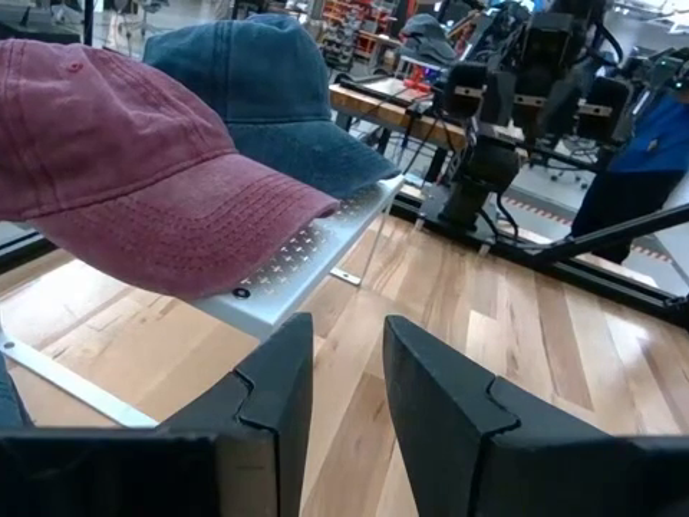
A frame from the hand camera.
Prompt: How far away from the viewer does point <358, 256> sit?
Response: 660 mm

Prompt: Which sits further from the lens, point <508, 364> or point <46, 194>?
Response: point <508, 364>

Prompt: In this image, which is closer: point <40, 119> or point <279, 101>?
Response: point <40, 119>

